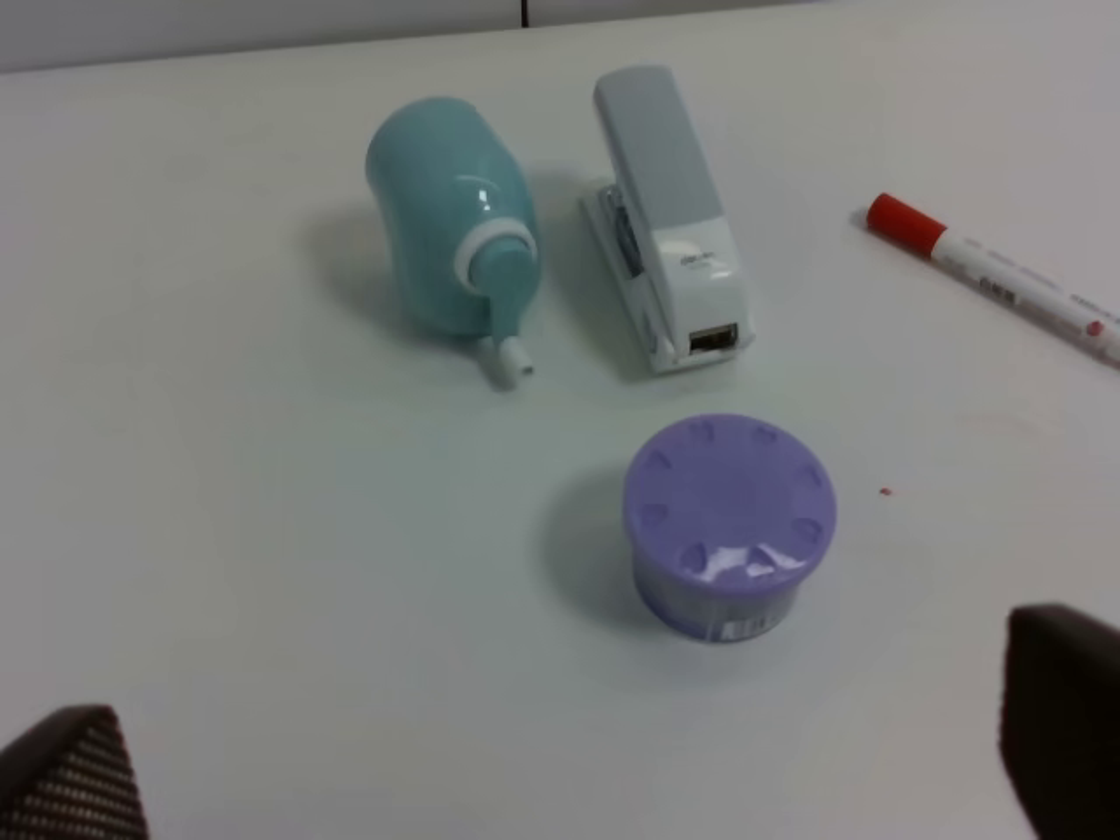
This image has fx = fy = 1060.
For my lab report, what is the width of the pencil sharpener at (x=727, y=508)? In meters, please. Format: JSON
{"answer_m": 0.069}
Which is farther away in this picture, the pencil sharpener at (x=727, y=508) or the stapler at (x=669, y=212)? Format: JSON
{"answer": "stapler"}
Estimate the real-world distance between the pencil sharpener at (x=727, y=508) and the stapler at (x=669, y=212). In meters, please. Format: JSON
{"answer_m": 0.140}
